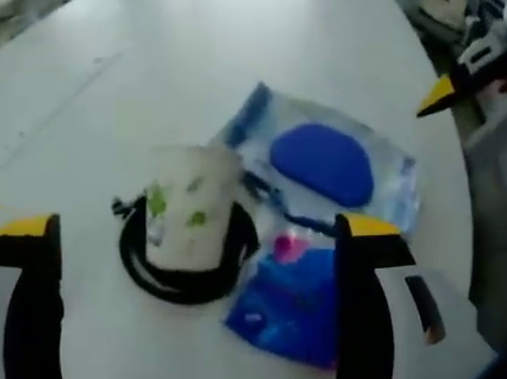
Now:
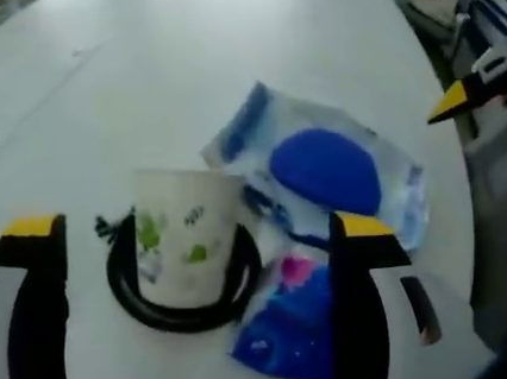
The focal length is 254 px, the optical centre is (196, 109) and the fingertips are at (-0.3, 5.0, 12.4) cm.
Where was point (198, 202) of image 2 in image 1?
[202, 173]
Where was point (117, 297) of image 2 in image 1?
[127, 270]
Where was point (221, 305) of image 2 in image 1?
[219, 273]
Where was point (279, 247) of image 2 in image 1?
[274, 226]
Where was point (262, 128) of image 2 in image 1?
[263, 122]
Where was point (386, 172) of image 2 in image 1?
[378, 163]
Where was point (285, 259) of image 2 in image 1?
[279, 237]
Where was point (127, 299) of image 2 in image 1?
[136, 272]
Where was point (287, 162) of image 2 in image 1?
[285, 152]
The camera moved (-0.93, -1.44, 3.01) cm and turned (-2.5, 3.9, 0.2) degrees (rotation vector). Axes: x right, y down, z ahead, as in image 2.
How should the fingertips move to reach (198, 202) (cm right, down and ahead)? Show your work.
In image 1: (202, 173)
Lens distortion: small
Corrected for the turn = (202, 173) rotated by (2.5, -3.9, -0.2) degrees = (185, 161)
Disparity in y = 161 − 202 = -41 px
Pixels from centre = 161 − 109 = 52 px
Depth = (focal length × move down − pixels from centre × move ahead) / disparity = (254 × (-1.44) − 52 × 3.01) / (-41) = (-365.76 − 156.52) / (-41) = -522.28 / (-41) = 12.7 cm
Right of the camera ≈ 0.1 cm
Down from the camera ≈ 5.0 cm
From the fingertips = (right, down, depth) − fingertips = (0.1, 5.0, 12.7) − (-0.3, 5.0, 12.4) = (0.4, 0.0, 0.3) cm
Between the fingers? yes
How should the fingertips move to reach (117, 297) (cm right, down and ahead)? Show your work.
In image 1: (127, 270)
Lens distortion: too large to triangulate
Depth by eye ≈ 13.6 cm
Right of the camera ≈ -5.6 cm
Down from the camera ≈ 13.3 cm
From the fingertips = (right, down, depth) − fingertips = (-5.6, 13.3, 13.6) − (-0.3, 5.0, 12.4) = (-5.3, 8.3, 1.2) cm
Between the fingers? no
